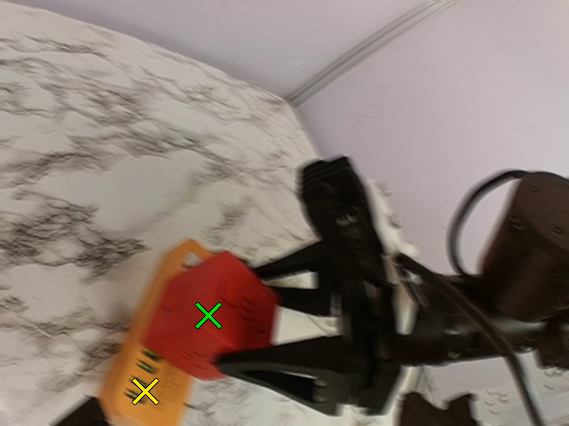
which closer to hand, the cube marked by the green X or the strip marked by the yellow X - The cube
